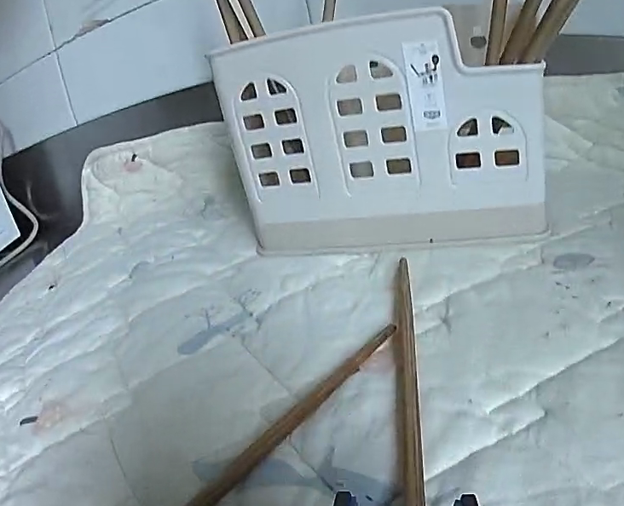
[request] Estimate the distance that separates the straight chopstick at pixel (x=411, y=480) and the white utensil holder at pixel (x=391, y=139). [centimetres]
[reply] distance from the straight chopstick at pixel (x=411, y=480) to the white utensil holder at pixel (x=391, y=139) is roughly 19.3 cm
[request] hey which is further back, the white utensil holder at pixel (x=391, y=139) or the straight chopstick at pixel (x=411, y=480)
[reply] Out of the white utensil holder at pixel (x=391, y=139) and the straight chopstick at pixel (x=411, y=480), the one further from the camera is the white utensil holder.
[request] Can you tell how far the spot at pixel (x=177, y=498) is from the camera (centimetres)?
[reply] The spot at pixel (x=177, y=498) has a depth from the camera of 18.1 cm.
